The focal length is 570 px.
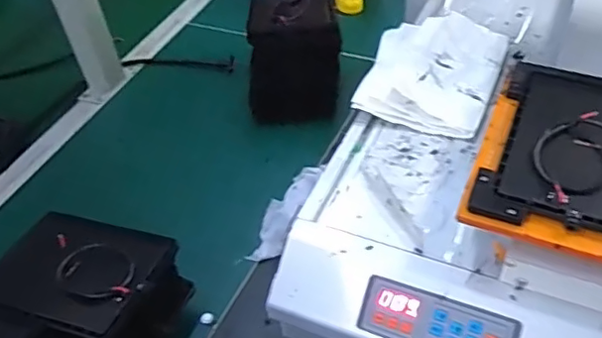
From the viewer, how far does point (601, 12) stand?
2.046 feet

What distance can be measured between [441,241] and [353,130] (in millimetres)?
153

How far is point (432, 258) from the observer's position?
0.435 m

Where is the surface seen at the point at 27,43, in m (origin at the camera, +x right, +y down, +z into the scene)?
(-0.501, -0.232, 1.114)

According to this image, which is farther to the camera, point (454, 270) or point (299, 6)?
point (299, 6)

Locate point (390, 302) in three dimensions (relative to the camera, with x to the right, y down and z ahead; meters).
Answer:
(0.070, 0.103, 0.430)

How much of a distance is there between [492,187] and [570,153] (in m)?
0.076

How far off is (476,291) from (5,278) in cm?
44.7

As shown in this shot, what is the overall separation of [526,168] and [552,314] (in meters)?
0.109

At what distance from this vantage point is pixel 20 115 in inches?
35.62

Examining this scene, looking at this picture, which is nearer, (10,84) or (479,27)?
(479,27)

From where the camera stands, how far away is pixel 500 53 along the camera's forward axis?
61.0 centimetres

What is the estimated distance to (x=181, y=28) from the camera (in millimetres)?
1057

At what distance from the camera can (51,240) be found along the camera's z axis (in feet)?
1.964

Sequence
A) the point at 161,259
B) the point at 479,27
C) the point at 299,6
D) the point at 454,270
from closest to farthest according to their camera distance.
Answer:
1. the point at 454,270
2. the point at 161,259
3. the point at 479,27
4. the point at 299,6

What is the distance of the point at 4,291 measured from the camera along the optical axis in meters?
0.570

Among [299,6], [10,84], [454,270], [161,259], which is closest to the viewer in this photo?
[454,270]

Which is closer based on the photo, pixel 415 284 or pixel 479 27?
pixel 415 284

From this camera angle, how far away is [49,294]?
0.565 m

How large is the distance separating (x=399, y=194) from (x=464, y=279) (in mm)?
94

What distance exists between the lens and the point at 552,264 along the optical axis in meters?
0.385

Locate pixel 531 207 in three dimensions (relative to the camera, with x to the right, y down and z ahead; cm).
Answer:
(16.2, 2.7, 38.6)

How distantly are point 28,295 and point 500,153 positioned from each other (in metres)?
0.457
